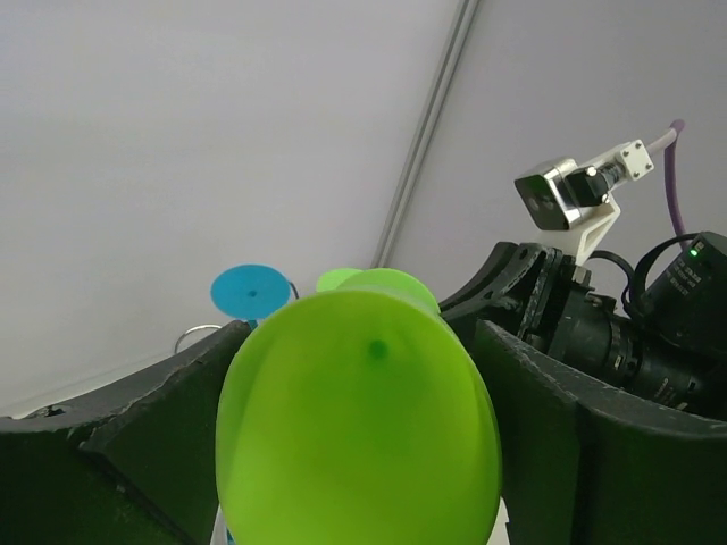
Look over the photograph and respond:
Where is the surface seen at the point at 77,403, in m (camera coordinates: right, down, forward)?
(-0.052, 0.023, 0.081)

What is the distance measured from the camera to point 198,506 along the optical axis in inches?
4.13

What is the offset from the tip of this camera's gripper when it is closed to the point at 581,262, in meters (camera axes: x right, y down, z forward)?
(0.131, -0.027, 0.119)

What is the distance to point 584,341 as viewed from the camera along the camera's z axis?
262 mm

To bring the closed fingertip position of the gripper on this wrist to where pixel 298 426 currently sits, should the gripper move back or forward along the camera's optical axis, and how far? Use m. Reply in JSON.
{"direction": "back", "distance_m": 0.041}

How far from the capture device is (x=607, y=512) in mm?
70

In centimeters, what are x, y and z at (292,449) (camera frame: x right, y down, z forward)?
(-1.7, 4.2, 10.8)

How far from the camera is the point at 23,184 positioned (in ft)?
1.602

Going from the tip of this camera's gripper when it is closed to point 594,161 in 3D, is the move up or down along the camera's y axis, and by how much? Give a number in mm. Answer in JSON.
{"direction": "up", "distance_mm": 86}

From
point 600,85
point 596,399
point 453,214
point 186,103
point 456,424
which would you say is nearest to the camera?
point 596,399

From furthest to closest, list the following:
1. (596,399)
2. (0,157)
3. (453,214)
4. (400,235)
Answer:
(400,235)
(453,214)
(0,157)
(596,399)

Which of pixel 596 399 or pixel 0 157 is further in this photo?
pixel 0 157

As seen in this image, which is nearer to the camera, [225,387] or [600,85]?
[225,387]

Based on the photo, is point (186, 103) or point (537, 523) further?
point (186, 103)

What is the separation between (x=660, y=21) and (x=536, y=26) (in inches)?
7.06

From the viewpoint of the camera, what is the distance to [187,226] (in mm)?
667

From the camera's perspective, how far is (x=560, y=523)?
0.085 meters

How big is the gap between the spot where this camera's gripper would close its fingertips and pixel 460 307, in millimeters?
132

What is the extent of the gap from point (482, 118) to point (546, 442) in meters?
0.812

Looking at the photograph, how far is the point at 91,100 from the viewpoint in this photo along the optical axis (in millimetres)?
487

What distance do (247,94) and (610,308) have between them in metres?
0.533

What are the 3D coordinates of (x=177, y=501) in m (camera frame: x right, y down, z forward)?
(-0.040, 0.048, 0.094)

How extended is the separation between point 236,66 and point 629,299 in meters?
0.535

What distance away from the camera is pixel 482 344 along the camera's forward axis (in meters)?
0.141

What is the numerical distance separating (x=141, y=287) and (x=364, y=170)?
45.1cm

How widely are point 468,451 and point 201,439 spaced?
0.206 ft

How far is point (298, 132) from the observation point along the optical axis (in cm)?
70.7
